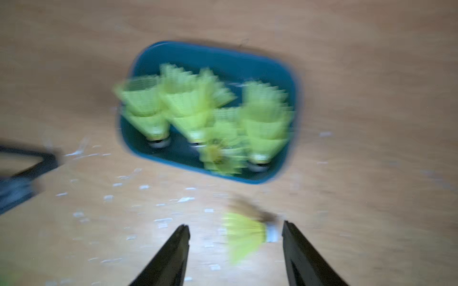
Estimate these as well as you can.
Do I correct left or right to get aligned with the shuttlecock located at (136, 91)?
Left.

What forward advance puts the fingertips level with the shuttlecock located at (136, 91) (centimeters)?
Around 15.2 cm.

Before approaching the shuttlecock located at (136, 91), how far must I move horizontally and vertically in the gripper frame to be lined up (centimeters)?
Left 12.6 cm, then up 4.9 cm.

